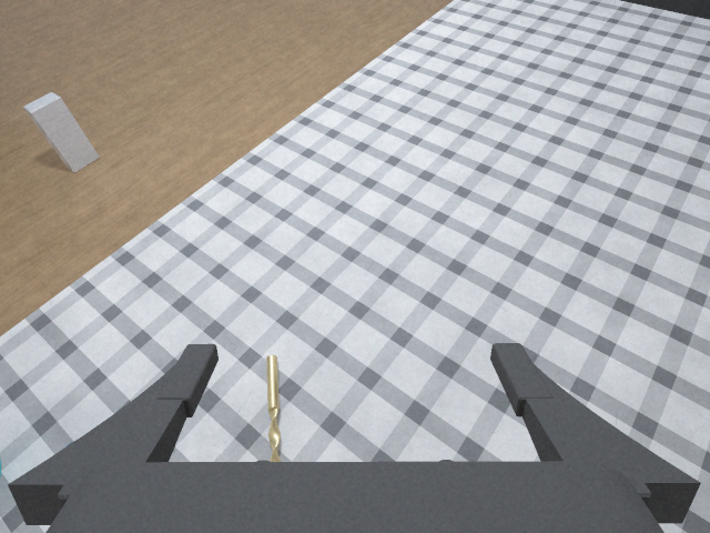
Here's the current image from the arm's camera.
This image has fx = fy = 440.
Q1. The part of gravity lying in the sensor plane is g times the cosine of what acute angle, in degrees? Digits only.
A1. 53

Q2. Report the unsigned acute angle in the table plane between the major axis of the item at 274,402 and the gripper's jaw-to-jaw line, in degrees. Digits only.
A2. 82

